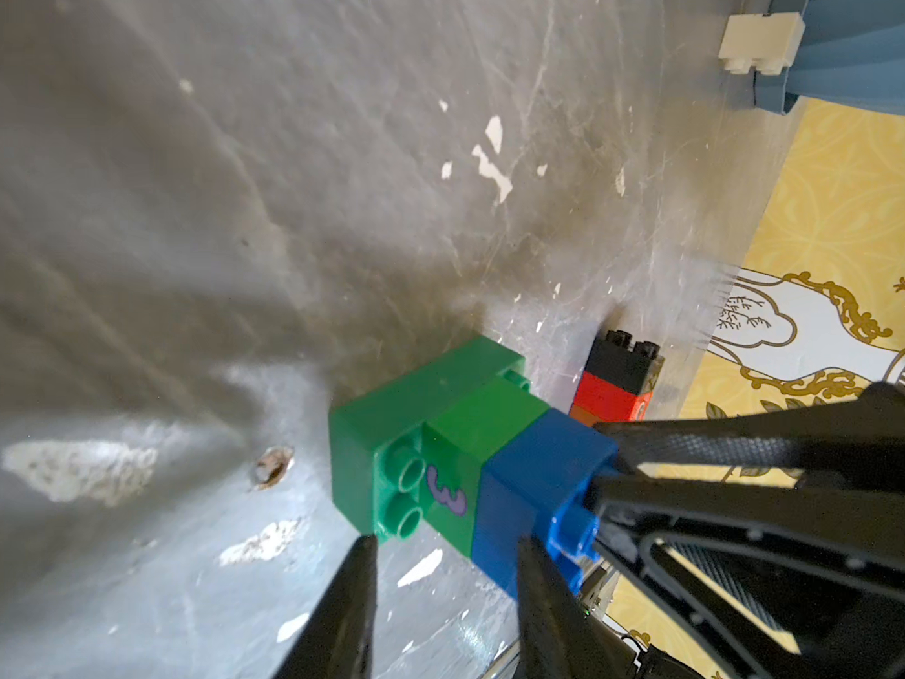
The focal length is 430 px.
Project the fingertip-to-white studded brick near (763,42) vector onto the approach axis: how long is it? A rough figure will do. Don't use digits.

two hundred four millimetres

I need to line up with the white studded brick near (763,42). How far sideways? A rough figure will do. Don't use digits.

one hundred seventy-one millimetres to the right

